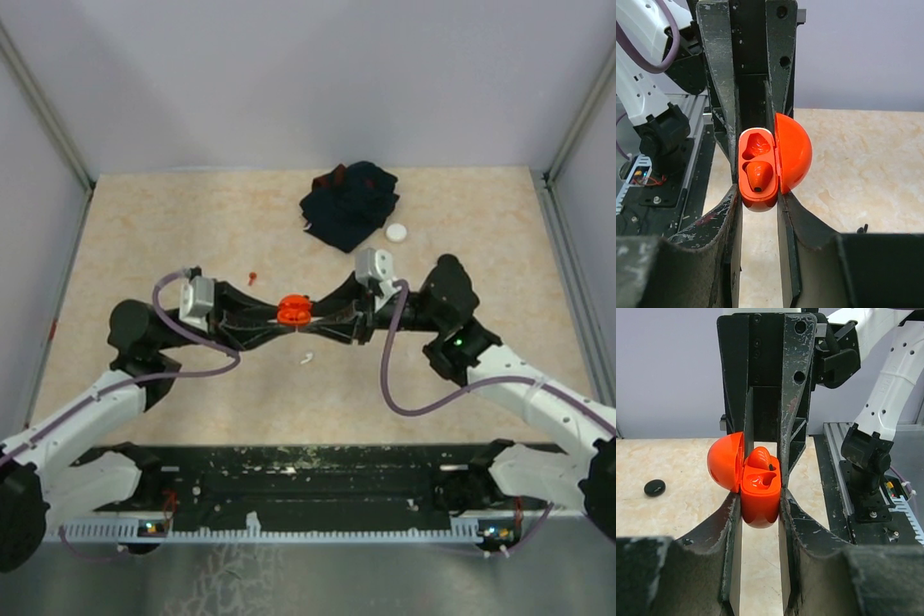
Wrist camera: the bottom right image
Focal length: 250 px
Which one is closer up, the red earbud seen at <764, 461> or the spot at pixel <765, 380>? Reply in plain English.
The red earbud seen at <764, 461> is the nearer one.
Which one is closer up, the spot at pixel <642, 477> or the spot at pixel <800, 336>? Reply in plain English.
The spot at pixel <800, 336> is the nearer one.
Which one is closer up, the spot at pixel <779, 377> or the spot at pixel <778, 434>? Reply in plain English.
The spot at pixel <778, 434> is the nearer one.
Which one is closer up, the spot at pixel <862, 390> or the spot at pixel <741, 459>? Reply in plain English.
The spot at pixel <741, 459> is the nearer one.
